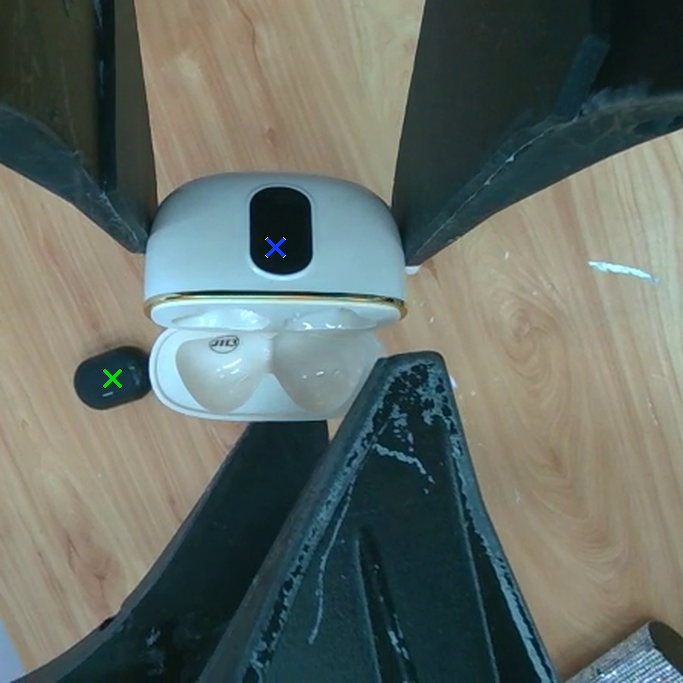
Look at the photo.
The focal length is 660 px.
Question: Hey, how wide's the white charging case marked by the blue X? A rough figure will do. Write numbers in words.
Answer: Fifty millimetres

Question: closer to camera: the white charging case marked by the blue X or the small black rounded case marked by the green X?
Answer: The white charging case

